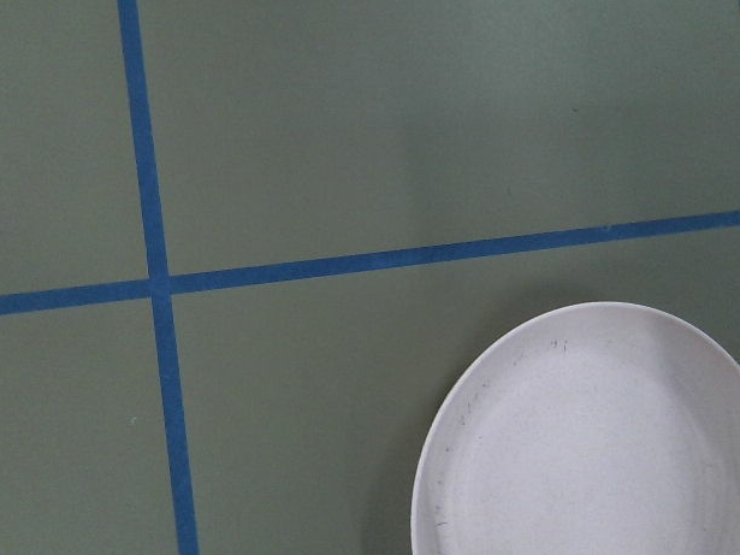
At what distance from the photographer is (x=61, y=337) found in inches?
11.26

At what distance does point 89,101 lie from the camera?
0.298 metres

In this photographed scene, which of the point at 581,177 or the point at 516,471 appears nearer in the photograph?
the point at 516,471

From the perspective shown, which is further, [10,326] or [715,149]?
[715,149]

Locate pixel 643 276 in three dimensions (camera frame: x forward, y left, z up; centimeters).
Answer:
(35.4, -17.2, 0.1)

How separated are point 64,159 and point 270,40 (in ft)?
0.424

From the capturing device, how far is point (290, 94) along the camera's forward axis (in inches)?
12.56

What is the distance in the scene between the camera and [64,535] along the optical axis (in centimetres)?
27.9

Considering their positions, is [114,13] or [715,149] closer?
[114,13]

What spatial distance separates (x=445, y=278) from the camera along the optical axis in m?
0.329

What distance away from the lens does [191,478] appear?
293 millimetres

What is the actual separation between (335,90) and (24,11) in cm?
16.8

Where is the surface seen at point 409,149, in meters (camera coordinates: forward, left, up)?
(0.330, -0.023, 0.075)

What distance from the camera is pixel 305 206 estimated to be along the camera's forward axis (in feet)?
1.036

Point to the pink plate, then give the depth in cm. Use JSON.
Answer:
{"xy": [596, 449], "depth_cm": 33.0}

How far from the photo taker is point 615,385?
13.12 inches

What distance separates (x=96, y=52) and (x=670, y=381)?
375 mm

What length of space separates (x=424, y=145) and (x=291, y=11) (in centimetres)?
10.8
